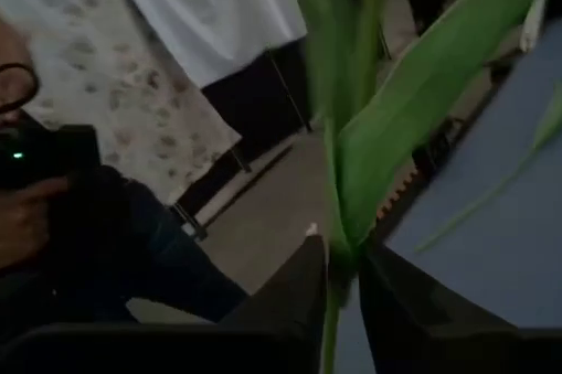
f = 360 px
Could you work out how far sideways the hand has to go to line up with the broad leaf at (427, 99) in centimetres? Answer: 2.2 centimetres to the right
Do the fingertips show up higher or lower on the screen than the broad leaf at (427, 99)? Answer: lower
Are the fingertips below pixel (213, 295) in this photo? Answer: no
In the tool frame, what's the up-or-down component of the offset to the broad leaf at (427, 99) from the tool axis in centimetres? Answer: 4.4 centimetres up
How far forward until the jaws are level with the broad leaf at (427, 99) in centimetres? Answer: 0.5 centimetres
